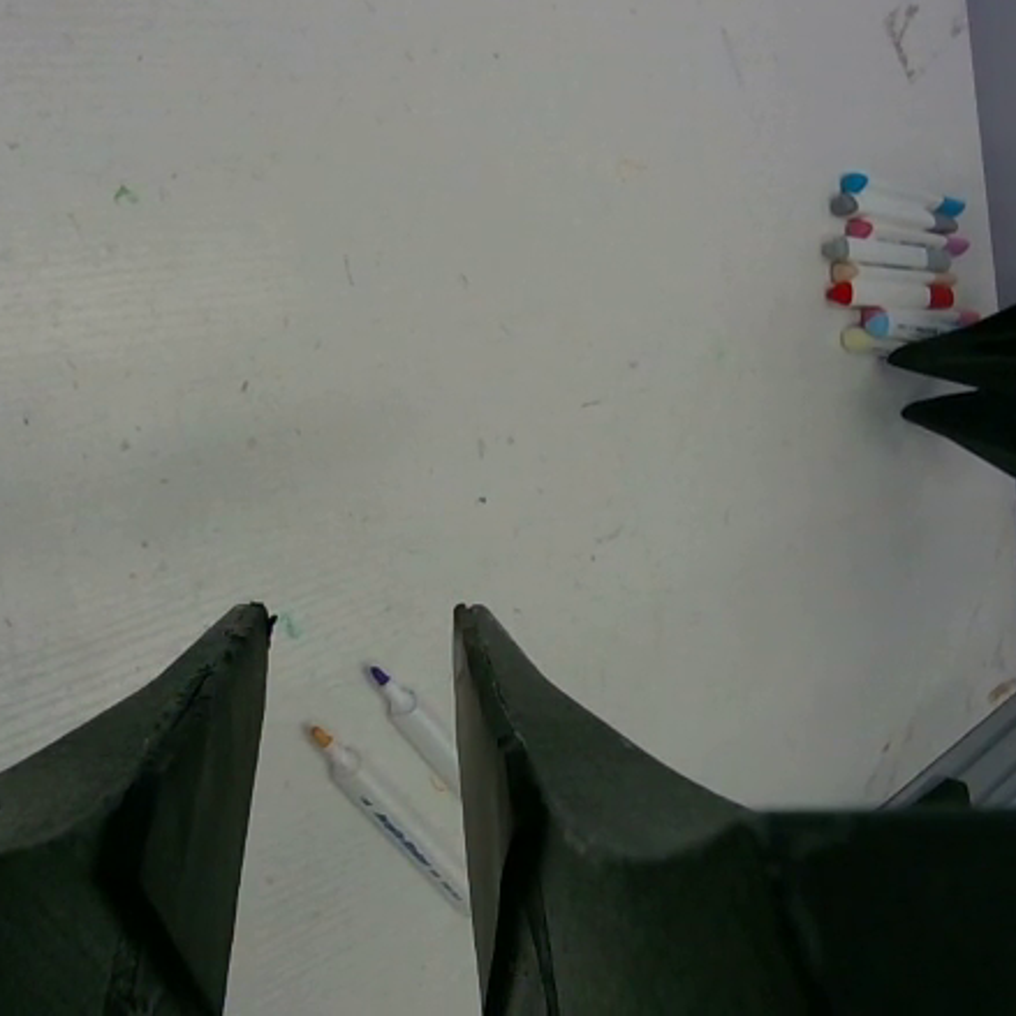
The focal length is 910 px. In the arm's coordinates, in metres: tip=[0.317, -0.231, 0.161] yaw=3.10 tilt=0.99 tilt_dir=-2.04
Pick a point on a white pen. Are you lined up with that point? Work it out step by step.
White pen: at (410, 716)
Where the gripper would land if lowered vertically: (118, 556)
Error right in the picture ~ 0.109 m
Error up in the picture ~ -0.064 m
Picture right, in the arm's axes = (cos(yaw), sin(yaw)) = (cos(3.10), sin(3.10)) = (-0.999, 0.042)
Picture up, in the arm's axes = (-sin(yaw), cos(yaw)) = (-0.042, -0.999)
Move = error right * picture right + error up * picture up = 0.109 * (-0.999, 0.042) + (-0.064) * (-0.042, -0.999) = (-0.106, 0.069) m
Target = tip + move = (0.317, -0.231) + (-0.106, 0.069) = (0.211, -0.162) m
Length of the move = sqrt((-0.106)**2 + 0.069**2) = 0.126 m
Lined up (within 0.02 m)? 0.126 >= 0.02, so no
